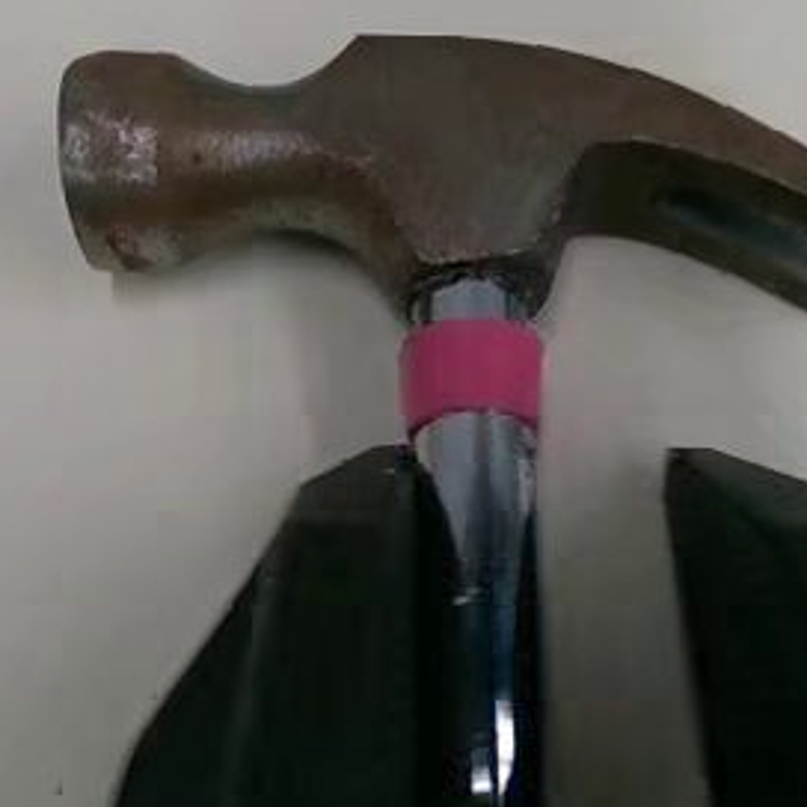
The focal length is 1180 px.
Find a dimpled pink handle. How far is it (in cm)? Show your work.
Location: (464, 366)
Edges: (402, 378), (541, 378)
Apparent size = 541 − 402 = 139 px
Real size ≈ 1.2 cm
Distance = focal length × real size ÷ apparent size = 1180 × 1.2 ÷ 139 = 10.2 cm
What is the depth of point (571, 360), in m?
0.111
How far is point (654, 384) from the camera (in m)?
0.109
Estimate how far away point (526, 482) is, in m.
0.096
